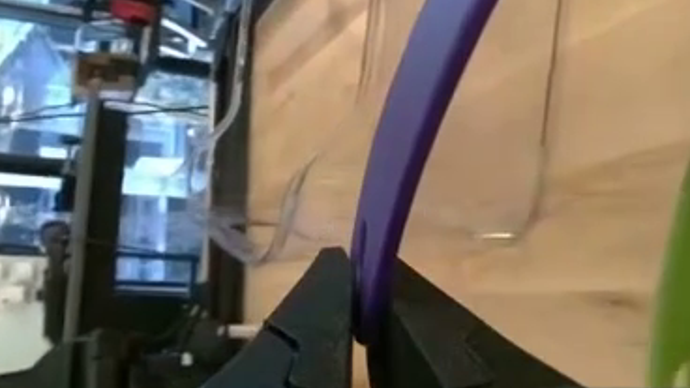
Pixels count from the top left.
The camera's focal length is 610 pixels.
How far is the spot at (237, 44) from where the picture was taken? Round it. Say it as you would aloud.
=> Sixty-four centimetres.
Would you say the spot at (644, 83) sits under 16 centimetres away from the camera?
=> No.
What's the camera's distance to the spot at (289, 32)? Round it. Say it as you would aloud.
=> Fifty-three centimetres.
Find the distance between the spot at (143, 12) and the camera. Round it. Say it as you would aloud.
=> Two hundred twenty-four centimetres.
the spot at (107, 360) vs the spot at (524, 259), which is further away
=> The spot at (107, 360).
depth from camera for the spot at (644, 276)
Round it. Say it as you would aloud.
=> Twenty centimetres.
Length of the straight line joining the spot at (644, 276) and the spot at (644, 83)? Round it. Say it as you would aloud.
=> Six centimetres.
